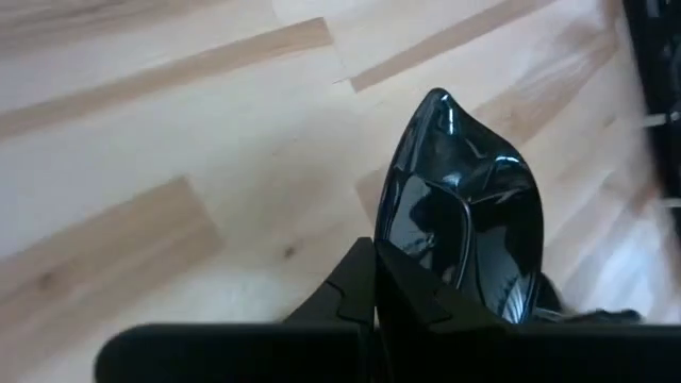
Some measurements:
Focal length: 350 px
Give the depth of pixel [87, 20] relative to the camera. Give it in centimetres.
13.7 centimetres

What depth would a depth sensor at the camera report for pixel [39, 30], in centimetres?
12.9 centimetres

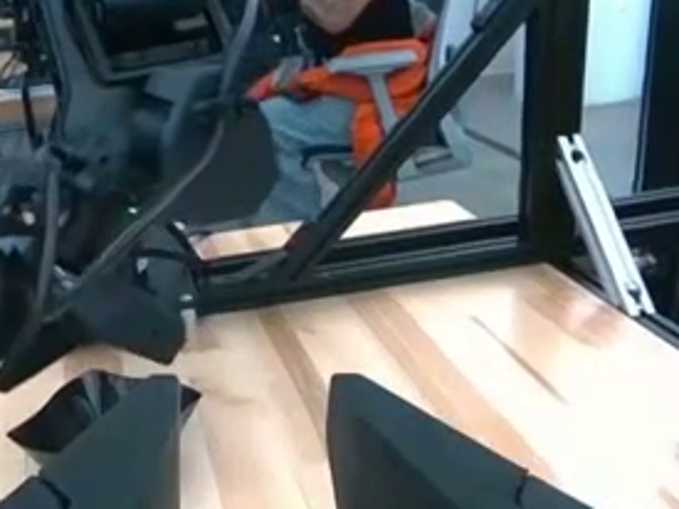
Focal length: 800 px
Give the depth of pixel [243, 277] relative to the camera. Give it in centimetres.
62.9 centimetres

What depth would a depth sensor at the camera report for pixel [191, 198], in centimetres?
40.3 centimetres

